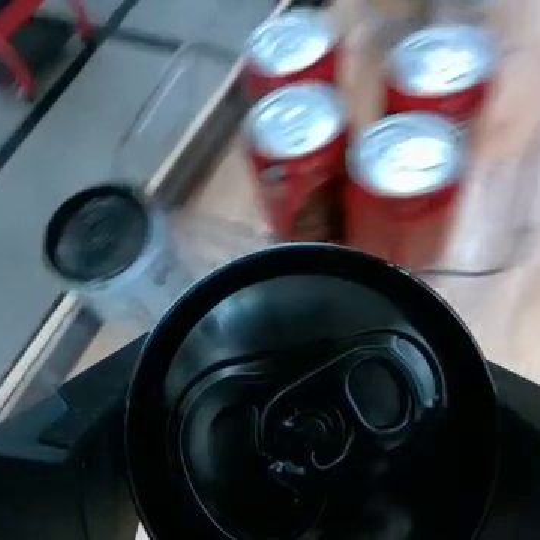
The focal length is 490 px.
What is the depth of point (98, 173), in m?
1.655
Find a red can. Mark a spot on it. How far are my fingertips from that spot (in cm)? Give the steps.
Where the fingertips would meet: at (292, 359), depth ≈ 11.0 cm
Red can: at (441, 60), depth ≈ 27.3 cm
Forward = object depth - fingertip depth = 27.3 - 11.0 = 16.3 cm
Right of the fingertips ≈ 10.0 cm
Down from the fingertips ≈ -14.0 cm
Total distance = sqrt(forward^2 + right^2 + down^2) = sqrt(16.3^2 + 10.0^2 + (-14.0)^2) = 23.7 cm
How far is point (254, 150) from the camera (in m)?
0.281
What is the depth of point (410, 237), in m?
0.260
